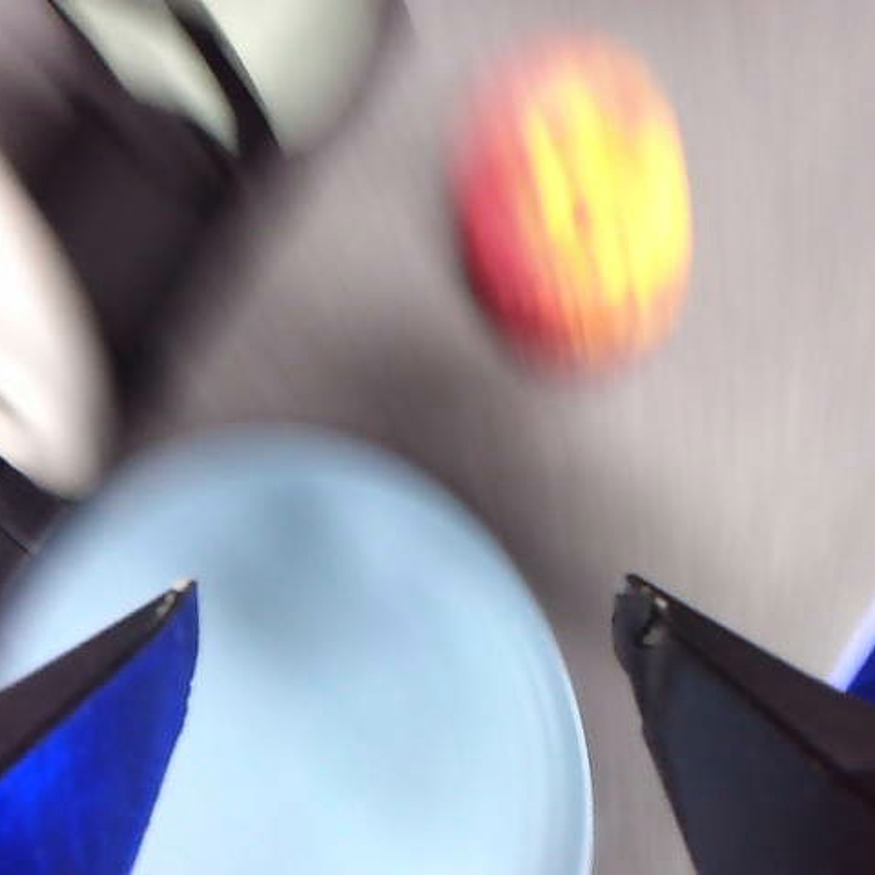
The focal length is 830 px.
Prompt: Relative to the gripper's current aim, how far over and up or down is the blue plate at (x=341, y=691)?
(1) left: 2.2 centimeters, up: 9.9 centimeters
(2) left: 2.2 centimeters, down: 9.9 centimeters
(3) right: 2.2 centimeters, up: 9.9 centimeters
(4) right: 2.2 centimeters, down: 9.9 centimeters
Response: 2

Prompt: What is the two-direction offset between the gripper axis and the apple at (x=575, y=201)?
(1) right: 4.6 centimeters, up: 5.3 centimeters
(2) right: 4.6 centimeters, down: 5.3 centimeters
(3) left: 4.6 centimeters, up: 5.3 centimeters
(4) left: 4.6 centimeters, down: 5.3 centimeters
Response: 1

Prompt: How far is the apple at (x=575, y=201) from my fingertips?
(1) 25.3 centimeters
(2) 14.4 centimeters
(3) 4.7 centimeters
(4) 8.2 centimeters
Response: 2

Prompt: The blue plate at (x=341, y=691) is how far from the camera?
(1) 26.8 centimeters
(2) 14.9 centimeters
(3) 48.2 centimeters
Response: 1

